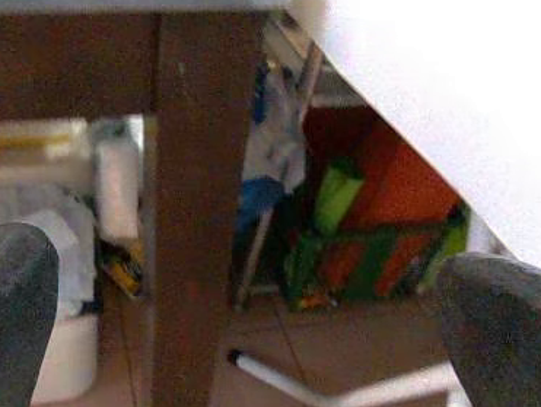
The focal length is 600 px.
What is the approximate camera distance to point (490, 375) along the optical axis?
0.087m

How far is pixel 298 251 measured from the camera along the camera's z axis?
0.916m

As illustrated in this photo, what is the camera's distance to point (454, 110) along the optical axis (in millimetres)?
243

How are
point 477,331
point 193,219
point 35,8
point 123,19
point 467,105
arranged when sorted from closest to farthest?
point 477,331 < point 467,105 < point 35,8 < point 123,19 < point 193,219

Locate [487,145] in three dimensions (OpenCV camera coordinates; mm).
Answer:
(80, -21, 227)

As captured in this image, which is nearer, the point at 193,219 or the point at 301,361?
the point at 193,219

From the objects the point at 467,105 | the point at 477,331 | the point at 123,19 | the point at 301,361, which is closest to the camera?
the point at 477,331

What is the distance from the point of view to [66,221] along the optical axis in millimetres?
770

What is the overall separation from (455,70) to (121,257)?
0.719 m

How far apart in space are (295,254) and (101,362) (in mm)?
347

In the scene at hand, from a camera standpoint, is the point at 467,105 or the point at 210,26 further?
the point at 210,26

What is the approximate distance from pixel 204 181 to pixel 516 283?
1.043 ft

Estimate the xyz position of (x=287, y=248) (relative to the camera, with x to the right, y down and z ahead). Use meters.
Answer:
(0.027, 0.073, 0.948)

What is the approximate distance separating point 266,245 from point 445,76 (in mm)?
743

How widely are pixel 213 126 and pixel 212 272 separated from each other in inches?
5.15

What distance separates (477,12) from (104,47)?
0.194 m

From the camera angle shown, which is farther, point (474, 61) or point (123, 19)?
point (123, 19)

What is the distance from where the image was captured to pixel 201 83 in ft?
1.148

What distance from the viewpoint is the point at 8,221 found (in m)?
0.751

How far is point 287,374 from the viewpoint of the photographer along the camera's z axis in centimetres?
94.3

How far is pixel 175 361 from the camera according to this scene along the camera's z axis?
1.697ft

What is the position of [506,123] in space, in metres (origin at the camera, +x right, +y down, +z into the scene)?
(0.083, -0.028, 0.219)

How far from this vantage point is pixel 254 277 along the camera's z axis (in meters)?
0.999
